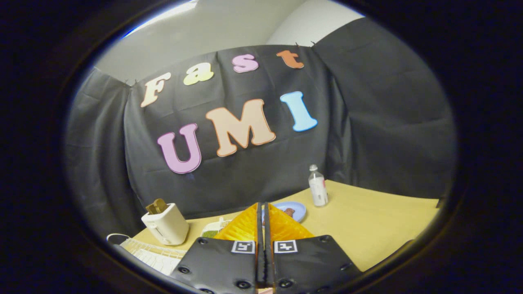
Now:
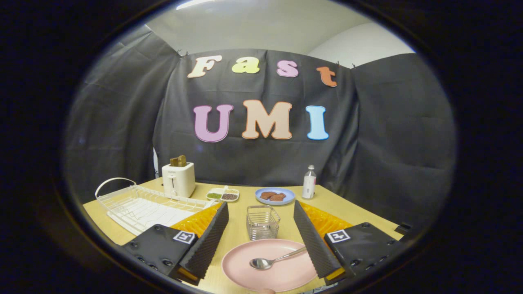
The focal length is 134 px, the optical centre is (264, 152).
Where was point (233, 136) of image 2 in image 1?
[209, 158]
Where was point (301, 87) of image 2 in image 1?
[267, 77]
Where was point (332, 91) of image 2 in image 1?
[302, 72]
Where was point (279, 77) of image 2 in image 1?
[239, 75]
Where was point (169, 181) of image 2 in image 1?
[155, 231]
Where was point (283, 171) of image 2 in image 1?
[282, 178]
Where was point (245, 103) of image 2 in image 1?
[208, 115]
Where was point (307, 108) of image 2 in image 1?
[281, 98]
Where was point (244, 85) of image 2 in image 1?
[202, 96]
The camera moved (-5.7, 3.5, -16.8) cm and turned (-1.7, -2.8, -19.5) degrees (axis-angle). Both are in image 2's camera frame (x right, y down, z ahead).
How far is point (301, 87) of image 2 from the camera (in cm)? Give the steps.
In image 1: (267, 77)
Lens distortion: too large to triangulate
Depth ≈ 97.6 cm
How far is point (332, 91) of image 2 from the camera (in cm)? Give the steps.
In image 1: (302, 72)
Lens distortion: too large to triangulate
Depth ≈ 100.4 cm
